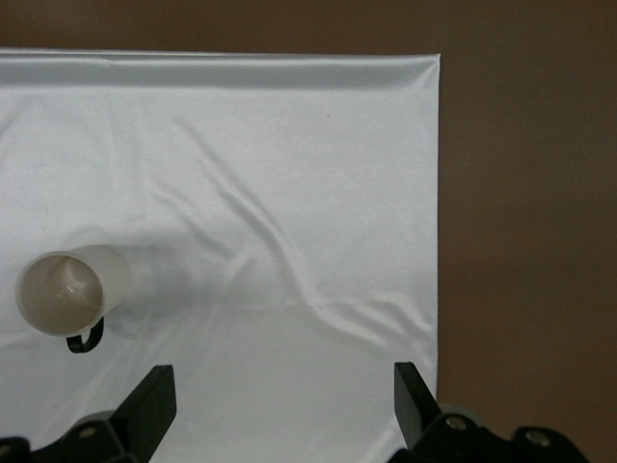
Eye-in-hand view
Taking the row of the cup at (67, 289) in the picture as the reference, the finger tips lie below it.
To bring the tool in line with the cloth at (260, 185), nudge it left.
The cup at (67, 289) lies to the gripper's left.
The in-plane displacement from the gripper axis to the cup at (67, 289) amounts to 12 inches left and 2 inches down.
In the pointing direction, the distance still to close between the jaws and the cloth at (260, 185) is 13 inches.
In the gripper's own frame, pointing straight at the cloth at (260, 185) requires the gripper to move up.
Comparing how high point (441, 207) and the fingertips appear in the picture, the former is higher.
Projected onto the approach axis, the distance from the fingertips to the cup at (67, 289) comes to 12 inches.
